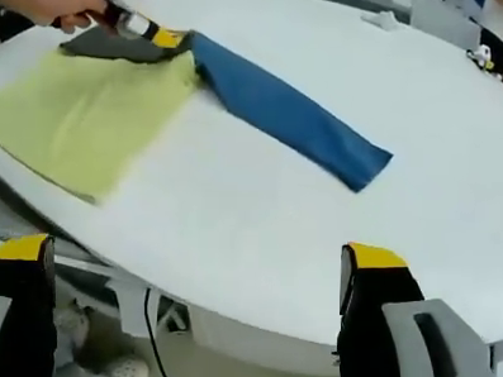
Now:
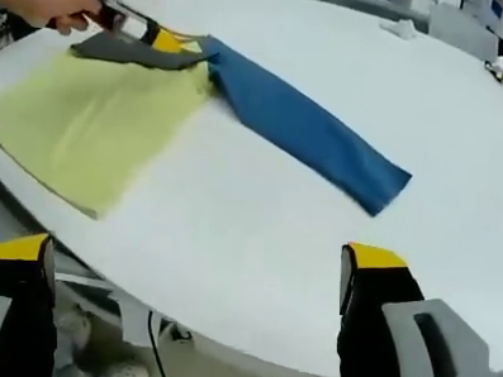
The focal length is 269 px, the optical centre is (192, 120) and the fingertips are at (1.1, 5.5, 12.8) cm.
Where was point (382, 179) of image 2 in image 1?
[364, 159]
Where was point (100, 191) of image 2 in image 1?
[97, 179]
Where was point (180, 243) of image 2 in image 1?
[176, 224]
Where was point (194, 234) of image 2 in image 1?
[189, 216]
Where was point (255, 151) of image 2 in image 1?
[243, 138]
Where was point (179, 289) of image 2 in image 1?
[182, 271]
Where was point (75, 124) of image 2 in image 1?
[68, 118]
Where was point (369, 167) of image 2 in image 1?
[351, 148]
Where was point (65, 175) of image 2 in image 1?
[62, 166]
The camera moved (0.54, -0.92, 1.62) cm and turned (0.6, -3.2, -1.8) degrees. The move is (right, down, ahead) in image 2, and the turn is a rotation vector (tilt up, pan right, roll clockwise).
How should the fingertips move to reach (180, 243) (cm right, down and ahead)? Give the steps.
Match in image 1: (176, 224)
Lens distortion: too large to triangulate
Depth by eye ≈ 20.2 cm
Right of the camera ≈ -1.0 cm
Down from the camera ≈ 10.0 cm
Offset = (right, down, depth) - fingertips = (-1.0, 10.0, 20.2) - (1.1, 5.5, 12.8) = (-2.1, 4.5, 7.4) cm
Between the fingers? no
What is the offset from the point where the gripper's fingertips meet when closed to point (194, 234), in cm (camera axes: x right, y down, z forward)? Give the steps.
Match in image 1: (189, 216)
Lens distortion: too large to triangulate
Depth by eye ≈ 20.9 cm
Right of the camera ≈ 0.1 cm
Down from the camera ≈ 9.5 cm
Offset = (right, down, depth) - fingertips = (0.1, 9.5, 20.9) - (1.1, 5.5, 12.8) = (-1.0, 4.0, 8.1) cm
Between the fingers? no
